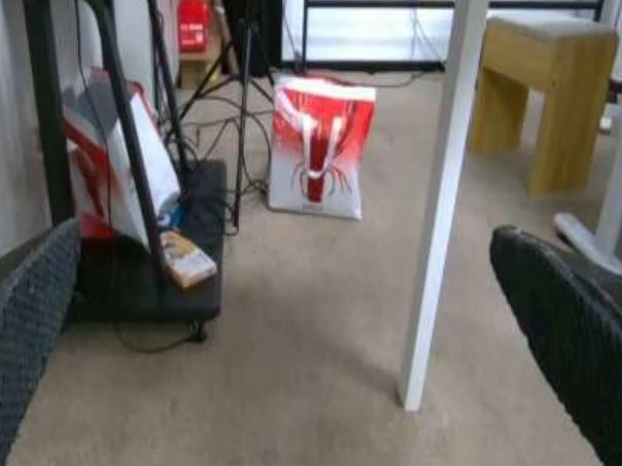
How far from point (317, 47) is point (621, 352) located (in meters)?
2.846

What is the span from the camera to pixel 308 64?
9.349 ft

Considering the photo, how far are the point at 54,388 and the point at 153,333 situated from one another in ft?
0.733

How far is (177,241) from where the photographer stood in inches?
46.29

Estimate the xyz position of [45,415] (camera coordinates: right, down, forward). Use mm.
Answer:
(-489, 254, 874)

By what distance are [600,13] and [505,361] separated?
7.348 feet

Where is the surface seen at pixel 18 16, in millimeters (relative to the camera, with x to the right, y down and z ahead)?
(-591, -329, 934)

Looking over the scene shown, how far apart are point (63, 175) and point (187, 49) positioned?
1.513 metres

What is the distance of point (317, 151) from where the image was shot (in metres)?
1.458

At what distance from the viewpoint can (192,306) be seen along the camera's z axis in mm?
1039

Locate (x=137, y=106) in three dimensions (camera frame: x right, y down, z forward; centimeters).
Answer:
(-37.8, -20.7, 105.0)

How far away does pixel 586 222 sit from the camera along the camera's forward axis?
5.432 feet

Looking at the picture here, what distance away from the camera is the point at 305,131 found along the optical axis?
1.447m

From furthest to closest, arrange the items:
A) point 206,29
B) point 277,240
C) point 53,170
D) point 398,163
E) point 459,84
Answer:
point 206,29, point 398,163, point 277,240, point 53,170, point 459,84

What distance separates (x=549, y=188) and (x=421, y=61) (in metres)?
1.302

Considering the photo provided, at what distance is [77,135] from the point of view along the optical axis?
0.990 metres

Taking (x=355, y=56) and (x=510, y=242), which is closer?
(x=510, y=242)

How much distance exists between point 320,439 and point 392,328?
0.325m

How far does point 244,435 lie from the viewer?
89.8 centimetres

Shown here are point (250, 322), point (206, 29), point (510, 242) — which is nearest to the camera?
point (510, 242)

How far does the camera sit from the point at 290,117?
57.15 inches

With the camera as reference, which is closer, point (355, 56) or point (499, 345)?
point (499, 345)

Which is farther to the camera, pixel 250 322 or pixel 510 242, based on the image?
pixel 250 322
